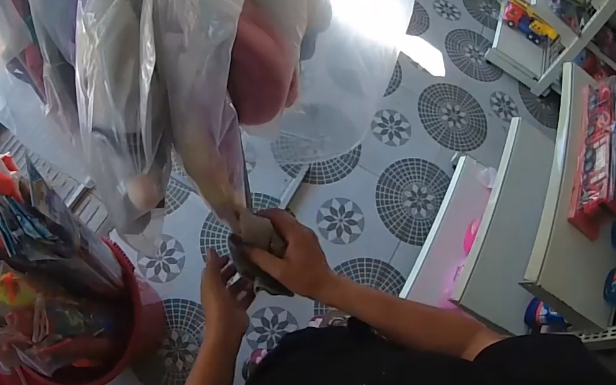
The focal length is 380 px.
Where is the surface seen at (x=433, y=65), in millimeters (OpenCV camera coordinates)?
(658, -637, 1810)

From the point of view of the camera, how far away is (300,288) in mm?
453

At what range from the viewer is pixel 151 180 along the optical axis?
15.39 inches

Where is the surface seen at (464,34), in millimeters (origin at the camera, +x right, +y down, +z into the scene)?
(945, -907, 1974)

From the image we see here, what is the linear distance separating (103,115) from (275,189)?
1131mm

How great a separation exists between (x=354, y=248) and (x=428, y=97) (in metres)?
0.846

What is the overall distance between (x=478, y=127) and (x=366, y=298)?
156.5 centimetres

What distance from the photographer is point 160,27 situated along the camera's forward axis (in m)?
0.303

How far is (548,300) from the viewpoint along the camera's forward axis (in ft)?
2.095

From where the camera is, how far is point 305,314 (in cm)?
130.7

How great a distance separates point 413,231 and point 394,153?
1.142 ft

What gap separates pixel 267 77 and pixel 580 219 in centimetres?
69.4

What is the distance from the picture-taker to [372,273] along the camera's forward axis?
1.412 meters

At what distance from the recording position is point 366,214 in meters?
1.495

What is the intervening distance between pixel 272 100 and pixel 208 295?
286 millimetres

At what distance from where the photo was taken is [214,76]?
0.300 metres

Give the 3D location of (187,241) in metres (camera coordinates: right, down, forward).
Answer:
(-0.451, 0.189, 1.390)

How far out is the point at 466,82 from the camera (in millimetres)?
1824
